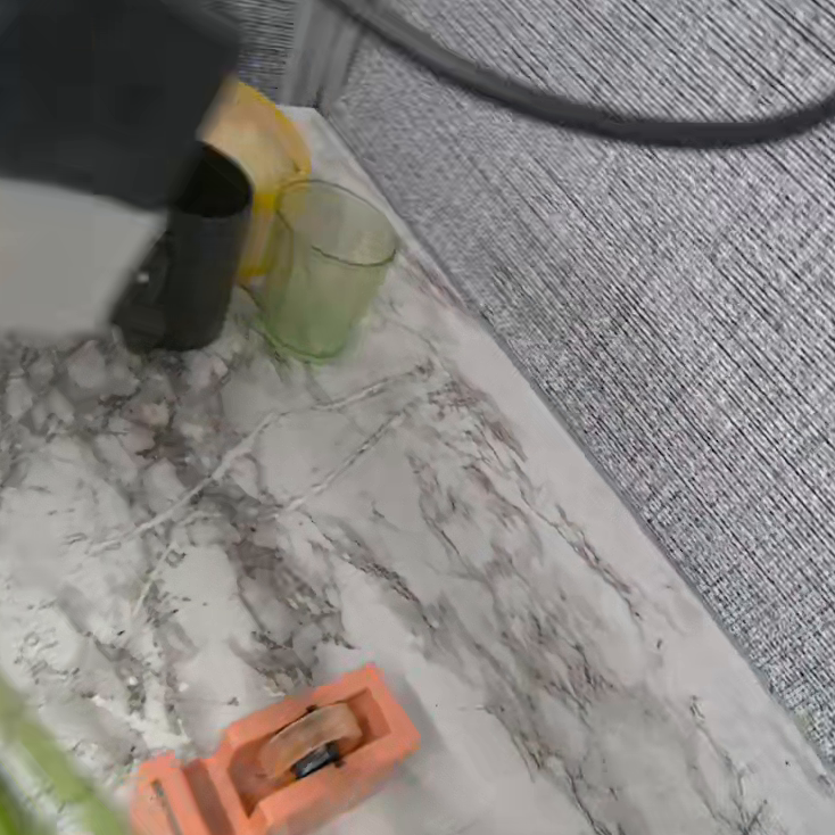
Is the x-value of the dark cup located at (171, 309) larger than that of the green cup located at (330, 244) in the image?
no
Turning the picture 90 degrees clockwise into portrait, which half would hold the dark cup located at (171, 309), the bottom or top?
top
In a depth visualization where nearer surfaces are drawn brighter, which would appear brighter, the dark cup located at (171, 309) or the orange dispenser located at (300, 760)?
the orange dispenser
If the camera faces along -z, as in OpenGL, which would have the larger z coordinate, the green cup located at (330, 244) or the orange dispenser located at (300, 760)?
the orange dispenser
